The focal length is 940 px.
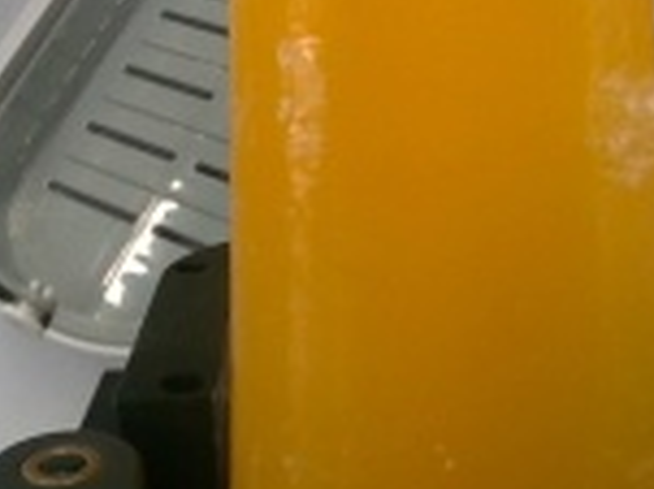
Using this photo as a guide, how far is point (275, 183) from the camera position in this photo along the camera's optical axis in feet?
0.24

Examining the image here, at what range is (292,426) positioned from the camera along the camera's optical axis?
70 millimetres

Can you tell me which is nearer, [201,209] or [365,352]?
[365,352]

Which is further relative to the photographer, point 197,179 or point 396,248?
point 197,179

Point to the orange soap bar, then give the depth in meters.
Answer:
(456,348), 0.071 meters

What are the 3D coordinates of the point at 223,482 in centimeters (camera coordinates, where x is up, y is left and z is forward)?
(-2.1, 0.9, 8.1)

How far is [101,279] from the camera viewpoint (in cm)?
19.2

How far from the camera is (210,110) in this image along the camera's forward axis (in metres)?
0.21

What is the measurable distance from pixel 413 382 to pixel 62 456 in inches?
1.19

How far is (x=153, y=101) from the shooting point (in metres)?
0.21

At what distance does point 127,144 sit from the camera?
0.674ft

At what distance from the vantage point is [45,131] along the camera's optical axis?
206 mm

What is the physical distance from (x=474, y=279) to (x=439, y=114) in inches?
0.52

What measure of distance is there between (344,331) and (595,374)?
0.76 inches

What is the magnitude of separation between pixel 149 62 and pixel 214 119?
0.070 ft

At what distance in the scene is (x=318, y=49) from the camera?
7.6 cm

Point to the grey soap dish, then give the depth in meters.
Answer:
[88,131], 0.207 meters

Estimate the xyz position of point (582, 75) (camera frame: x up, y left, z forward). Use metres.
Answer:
(0.013, -0.020, 0.076)
